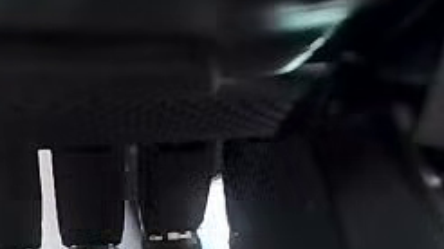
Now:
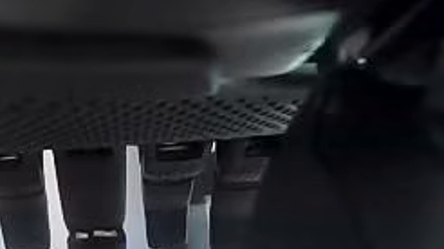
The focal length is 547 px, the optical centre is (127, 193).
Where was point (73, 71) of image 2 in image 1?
on the gripper
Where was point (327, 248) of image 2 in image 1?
on the gripper
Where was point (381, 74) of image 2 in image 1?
on the gripper
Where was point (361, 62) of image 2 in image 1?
on the gripper
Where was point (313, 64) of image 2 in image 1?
on the gripper
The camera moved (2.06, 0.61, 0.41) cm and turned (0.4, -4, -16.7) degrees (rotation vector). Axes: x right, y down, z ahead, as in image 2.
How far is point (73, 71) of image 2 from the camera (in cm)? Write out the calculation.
Same point in image 1: it moves with the camera, so can't triangulate
Depth ≈ 5.9 cm
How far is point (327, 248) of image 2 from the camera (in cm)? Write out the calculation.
Same point in image 1: it moves with the camera, so can't triangulate
Depth ≈ 5.9 cm
